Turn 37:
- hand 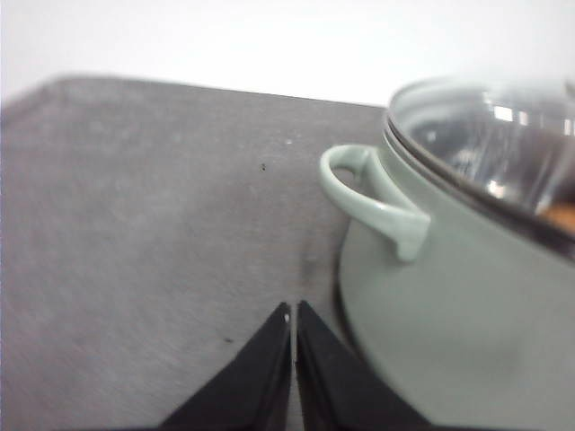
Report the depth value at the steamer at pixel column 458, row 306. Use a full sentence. The z-distance from the camera to the steamer at pixel column 458, row 306 is 17.4 centimetres.
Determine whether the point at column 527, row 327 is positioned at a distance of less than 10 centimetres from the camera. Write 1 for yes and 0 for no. 0
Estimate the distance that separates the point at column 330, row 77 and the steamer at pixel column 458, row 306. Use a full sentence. The distance of the point at column 330, row 77 from the steamer at pixel column 458, row 306 is about 59.8 centimetres.
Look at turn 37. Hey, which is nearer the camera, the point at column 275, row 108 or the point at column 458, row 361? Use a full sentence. Of the point at column 275, row 108 and the point at column 458, row 361, the one in front from the camera's view is the point at column 458, row 361.
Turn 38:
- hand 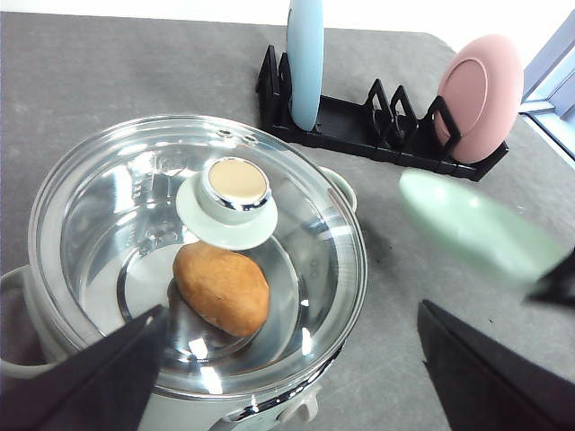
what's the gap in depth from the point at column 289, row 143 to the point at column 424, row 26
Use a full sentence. The range offset of the point at column 424, row 26 beyond the point at column 289, row 143 is 42.7 centimetres.
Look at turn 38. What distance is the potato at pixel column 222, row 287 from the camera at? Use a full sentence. From the lens, the potato at pixel column 222, row 287 is about 32.7 centimetres away.
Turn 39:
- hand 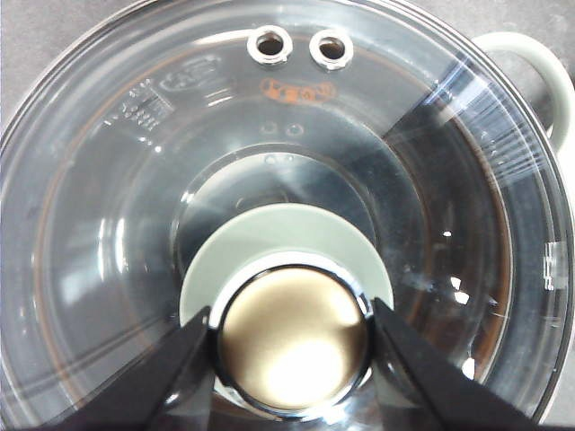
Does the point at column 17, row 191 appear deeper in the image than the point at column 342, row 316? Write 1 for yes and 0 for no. 1
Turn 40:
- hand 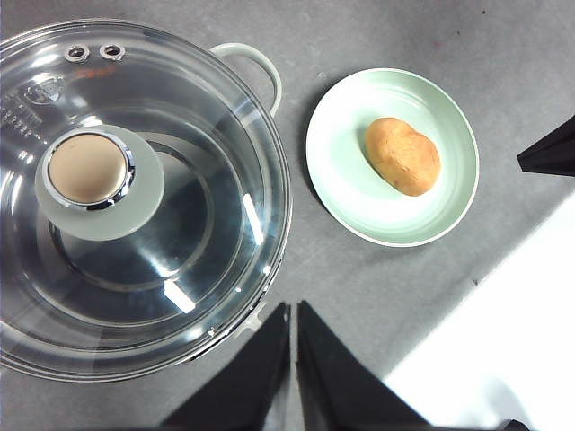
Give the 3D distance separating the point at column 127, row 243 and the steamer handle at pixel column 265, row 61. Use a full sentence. The segment joining the point at column 127, row 243 and the steamer handle at pixel column 265, row 61 has a length of 20.2 centimetres.
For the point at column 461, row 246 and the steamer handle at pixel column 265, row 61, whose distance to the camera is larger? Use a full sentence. Between the point at column 461, row 246 and the steamer handle at pixel column 265, row 61, the one lying at greater depth is the point at column 461, row 246.
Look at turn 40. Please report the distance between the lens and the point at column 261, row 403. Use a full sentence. The estimated depth of the point at column 261, row 403 from the camera is 7.4 centimetres.
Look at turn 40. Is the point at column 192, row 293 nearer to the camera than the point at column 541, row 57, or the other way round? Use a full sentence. Comparing how far the point at column 541, row 57 and the point at column 192, row 293 are from the camera, the nearer is the point at column 192, row 293.
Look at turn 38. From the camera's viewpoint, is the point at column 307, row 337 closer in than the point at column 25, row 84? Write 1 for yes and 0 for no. 1
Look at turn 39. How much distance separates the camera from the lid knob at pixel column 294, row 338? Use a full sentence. The camera sees the lid knob at pixel column 294, row 338 at a depth of 11.0 centimetres.
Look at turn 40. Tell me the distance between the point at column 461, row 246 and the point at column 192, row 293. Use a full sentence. In the real scene, the point at column 461, row 246 and the point at column 192, row 293 are separated by 31.0 centimetres, point to point.
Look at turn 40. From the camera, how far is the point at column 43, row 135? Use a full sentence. The point at column 43, row 135 sits 33.0 centimetres from the camera.
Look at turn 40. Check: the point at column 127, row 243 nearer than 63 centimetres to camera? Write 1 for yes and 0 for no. 1
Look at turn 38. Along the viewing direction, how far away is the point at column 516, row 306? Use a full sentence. From where the picture was taken, the point at column 516, row 306 is about 57.9 centimetres away.
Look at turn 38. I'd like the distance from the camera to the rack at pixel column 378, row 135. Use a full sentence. Seen from the camera, the rack at pixel column 378, row 135 lies at a depth of 67.5 centimetres.
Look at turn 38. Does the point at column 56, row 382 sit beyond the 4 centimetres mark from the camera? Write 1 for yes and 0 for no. 1
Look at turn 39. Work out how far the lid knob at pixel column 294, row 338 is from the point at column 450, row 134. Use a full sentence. The Euclidean distance from the lid knob at pixel column 294, row 338 to the point at column 450, row 134 measures 13.0 centimetres.
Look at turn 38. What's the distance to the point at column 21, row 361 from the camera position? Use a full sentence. The z-distance from the camera to the point at column 21, row 361 is 33.4 centimetres.
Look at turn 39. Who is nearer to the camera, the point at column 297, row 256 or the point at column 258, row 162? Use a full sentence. The point at column 297, row 256 and the point at column 258, row 162 differ in depth, and the closer of them is the point at column 297, row 256.
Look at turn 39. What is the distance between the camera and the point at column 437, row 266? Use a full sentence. The distance from the camera to the point at column 437, row 266 comes out to 25.2 centimetres.
